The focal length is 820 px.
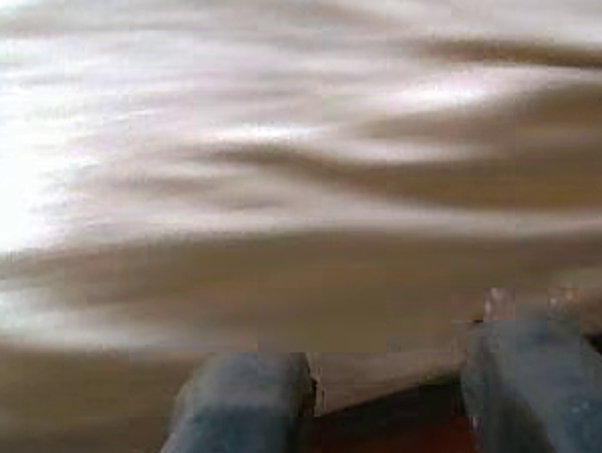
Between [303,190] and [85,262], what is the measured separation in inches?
3.08

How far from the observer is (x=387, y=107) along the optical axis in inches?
10.28

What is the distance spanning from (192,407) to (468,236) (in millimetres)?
210

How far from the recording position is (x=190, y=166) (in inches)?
10.78

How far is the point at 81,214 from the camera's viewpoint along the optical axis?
0.280 meters

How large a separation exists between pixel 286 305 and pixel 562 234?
10.1 centimetres

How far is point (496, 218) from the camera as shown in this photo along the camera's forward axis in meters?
0.272

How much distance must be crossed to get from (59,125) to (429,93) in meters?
0.124

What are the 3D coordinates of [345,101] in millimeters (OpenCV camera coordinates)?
(15, -39, 264)

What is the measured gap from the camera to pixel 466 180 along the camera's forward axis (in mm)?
265

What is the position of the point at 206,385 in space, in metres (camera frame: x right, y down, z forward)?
(-0.009, 0.016, 0.082)

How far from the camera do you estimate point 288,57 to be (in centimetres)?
27.0

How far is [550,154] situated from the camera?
0.849ft

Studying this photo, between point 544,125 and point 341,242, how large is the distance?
0.077m

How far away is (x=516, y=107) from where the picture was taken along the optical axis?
252 millimetres

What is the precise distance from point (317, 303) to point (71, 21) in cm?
12.8

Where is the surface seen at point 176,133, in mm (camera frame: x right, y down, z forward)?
(-40, -29, 275)

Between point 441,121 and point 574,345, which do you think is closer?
point 574,345

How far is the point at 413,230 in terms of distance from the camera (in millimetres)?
274

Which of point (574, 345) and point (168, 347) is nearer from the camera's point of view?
point (574, 345)
